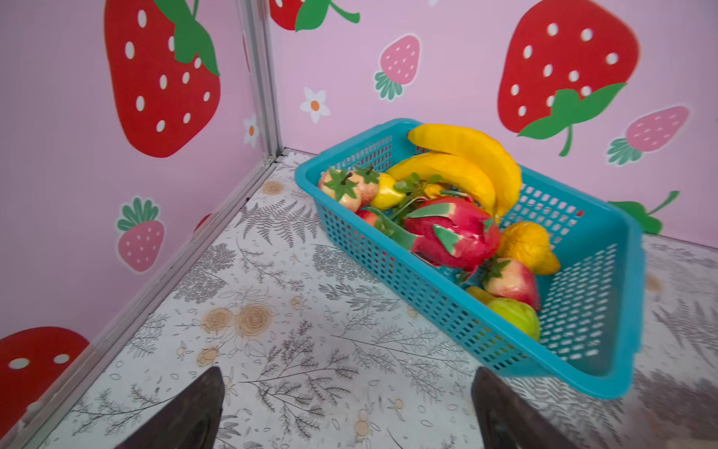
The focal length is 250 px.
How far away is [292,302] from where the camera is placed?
30.7 centimetres

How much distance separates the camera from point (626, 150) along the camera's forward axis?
0.442m

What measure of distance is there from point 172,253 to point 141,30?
264 mm

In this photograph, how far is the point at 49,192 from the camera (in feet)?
0.734

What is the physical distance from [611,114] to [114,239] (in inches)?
28.24

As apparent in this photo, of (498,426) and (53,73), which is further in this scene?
(53,73)

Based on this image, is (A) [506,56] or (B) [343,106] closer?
(A) [506,56]

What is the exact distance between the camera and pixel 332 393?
245 millimetres

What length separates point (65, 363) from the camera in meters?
0.256

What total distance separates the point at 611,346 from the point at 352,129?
474 millimetres

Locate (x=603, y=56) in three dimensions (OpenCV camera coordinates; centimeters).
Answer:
(34.5, -22.1, 38.4)

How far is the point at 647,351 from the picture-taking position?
1.033 ft

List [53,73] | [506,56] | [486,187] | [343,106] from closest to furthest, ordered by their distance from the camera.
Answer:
[53,73], [486,187], [506,56], [343,106]

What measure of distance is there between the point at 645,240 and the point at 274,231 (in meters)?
0.639

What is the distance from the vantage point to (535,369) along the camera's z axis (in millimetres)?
217

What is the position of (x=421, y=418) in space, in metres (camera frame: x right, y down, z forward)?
(0.060, 0.176, 0.240)

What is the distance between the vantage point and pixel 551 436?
0.204ft

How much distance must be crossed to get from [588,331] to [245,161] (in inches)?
22.04

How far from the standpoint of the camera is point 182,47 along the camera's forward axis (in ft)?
1.075

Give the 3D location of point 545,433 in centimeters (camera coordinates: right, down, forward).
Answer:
(4.7, 4.9, 6.3)

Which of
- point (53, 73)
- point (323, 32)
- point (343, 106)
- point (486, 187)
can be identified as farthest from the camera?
point (343, 106)

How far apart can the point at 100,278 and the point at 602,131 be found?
29.17 inches

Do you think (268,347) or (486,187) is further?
(486,187)
